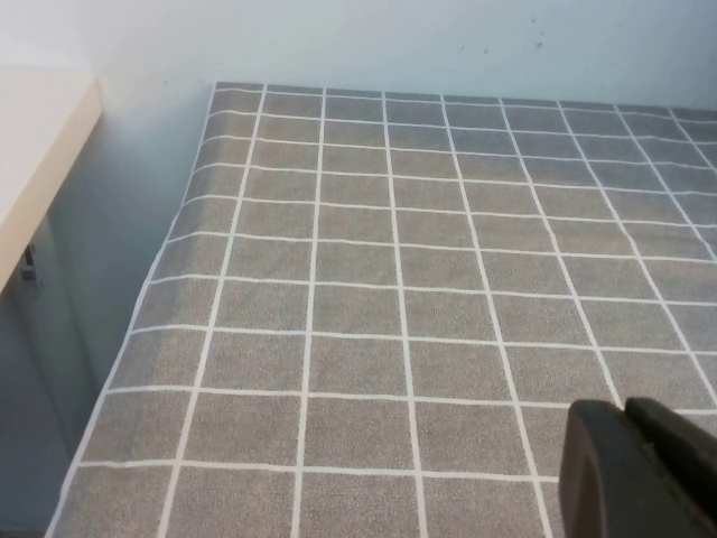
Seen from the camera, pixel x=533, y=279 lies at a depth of 15.7 inches.
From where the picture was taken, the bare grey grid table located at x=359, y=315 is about 14.3 inches away.
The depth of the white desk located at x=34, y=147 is 18.8 inches.
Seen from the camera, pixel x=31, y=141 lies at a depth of 19.0 inches.
